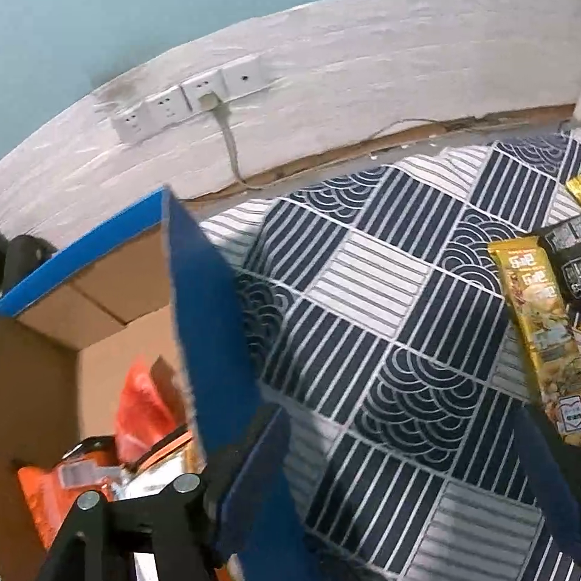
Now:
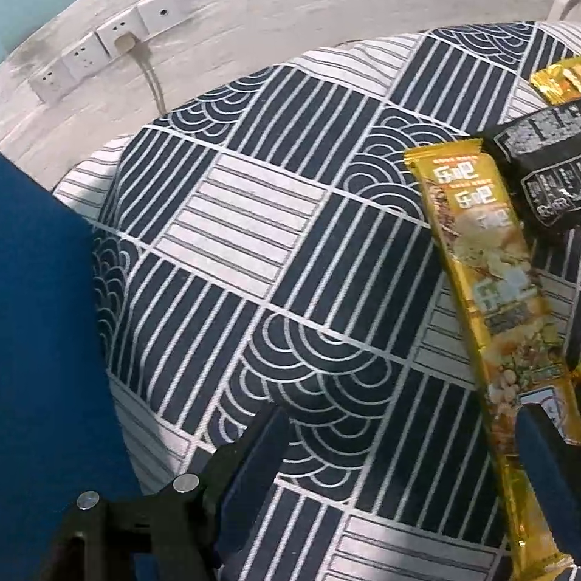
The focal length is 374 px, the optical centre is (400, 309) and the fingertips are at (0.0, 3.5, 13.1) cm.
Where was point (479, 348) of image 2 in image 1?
[535, 369]
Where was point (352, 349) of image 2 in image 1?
[451, 373]
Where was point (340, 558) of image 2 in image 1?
[440, 513]
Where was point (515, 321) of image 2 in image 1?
[557, 355]
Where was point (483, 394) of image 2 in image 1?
[536, 400]
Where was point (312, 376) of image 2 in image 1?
[426, 389]
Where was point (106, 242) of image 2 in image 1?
[256, 285]
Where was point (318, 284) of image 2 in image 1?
[429, 330]
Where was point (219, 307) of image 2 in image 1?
[361, 341]
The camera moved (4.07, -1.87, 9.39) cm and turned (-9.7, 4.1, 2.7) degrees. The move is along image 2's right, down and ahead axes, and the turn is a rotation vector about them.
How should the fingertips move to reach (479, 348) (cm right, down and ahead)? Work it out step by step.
In image 1: (535, 369)
Lens distortion: too large to triangulate
Estimated depth ≈ 14.6 cm
Right of the camera = (x - centre x) × depth / focal length = (479 - 400) × 14.6 / 374 = 3.1 cm
Down from the camera = (y - centre y) × depth / focal length = (348 - 309) × 14.6 / 374 = 1.5 cm
From the fingertips = (right, down, depth) - fingertips = (3.1, 1.5, 14.6) - (0.0, 3.5, 13.1) = (3.1, -2.0, 1.5) cm
Between the fingers? no
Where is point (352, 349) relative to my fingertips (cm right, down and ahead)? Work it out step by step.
In image 1: (451, 373)
Lens distortion: small
Without the rotation = (451, 373) rotated by (9.7, -4.1, -2.7) degrees = (425, 307)
Shift in x = 425 - 352 = 73 px
Pixels from centre = 425 - 400 = 25 px
Depth = (focal length × move right - pixels from centre × move ahead) / shift = (374 × 4.07 - 25 × 9.39) / 73 = (1522.18 - 234.75) / 73 = 1287.43 / 73 = 17.6 cm
Right of the camera = (x - centre x) × depth / focal length = (352 - 400) × 17.6 / 374 = -2.3 cm
Down from the camera = (y - centre y) × depth / focal length = (349 - 309) × 17.6 / 374 = 1.9 cm
From the fingertips = (right, down, depth) - fingertips = (-2.3, 1.9, 17.6) - (0.0, 3.5, 13.1) = (-2.3, -1.6, 4.5) cm
Between the fingers? no
